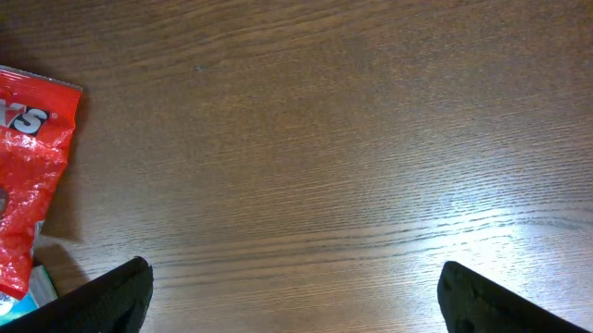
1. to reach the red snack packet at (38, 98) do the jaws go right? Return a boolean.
false
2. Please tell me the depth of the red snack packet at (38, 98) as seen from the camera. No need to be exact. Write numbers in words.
twenty centimetres
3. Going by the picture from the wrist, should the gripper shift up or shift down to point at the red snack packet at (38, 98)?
up
